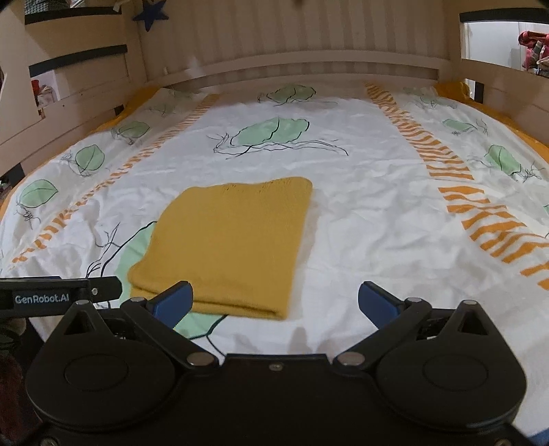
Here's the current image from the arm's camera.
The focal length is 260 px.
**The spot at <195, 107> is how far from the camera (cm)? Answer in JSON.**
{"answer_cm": 109.9}

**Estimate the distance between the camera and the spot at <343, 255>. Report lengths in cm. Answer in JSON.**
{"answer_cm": 27.3}

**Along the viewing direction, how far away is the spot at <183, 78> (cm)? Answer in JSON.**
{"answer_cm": 123.1}

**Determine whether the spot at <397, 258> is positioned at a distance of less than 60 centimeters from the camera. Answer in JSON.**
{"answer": true}

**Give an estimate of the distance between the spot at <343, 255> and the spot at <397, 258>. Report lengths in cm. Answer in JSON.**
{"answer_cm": 6.1}

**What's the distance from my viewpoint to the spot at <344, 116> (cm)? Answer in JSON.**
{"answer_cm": 74.6}

